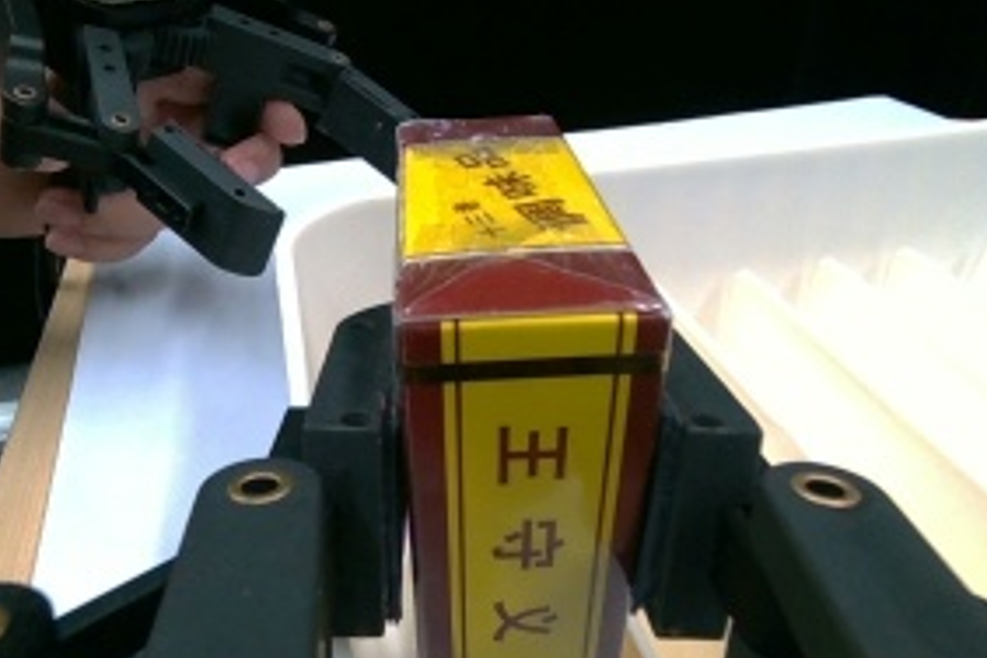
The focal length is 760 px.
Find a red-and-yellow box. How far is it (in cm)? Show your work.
Pixel: (530, 306)
Opposite edges: (407, 441), (652, 434)
Size in pixels = √((652 - 407)² + (441 - 434)²) = 245 px
Actual size ≈ 2.4 cm
Distance from the camera = focal length · actual size / size in pixels = 760 · 2.4 / 245 = 7.4 cm
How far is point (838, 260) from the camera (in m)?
0.207
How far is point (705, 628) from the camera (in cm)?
8.4
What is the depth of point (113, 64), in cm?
21.4
